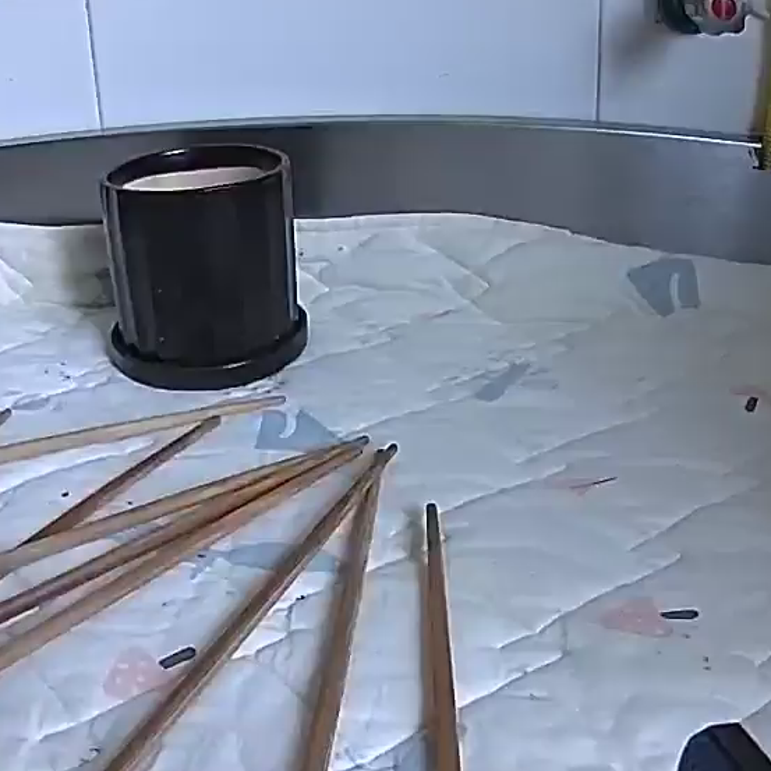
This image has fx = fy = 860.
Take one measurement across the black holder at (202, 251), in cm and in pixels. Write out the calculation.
Real span ≈ 9.8 cm
Opposite edges: (112, 272), (295, 263)
Span in pixels = √((295 - 112)² + (272 - 263)²) = 183 px
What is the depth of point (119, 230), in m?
0.425
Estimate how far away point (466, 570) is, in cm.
32.2
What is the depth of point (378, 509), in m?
0.359
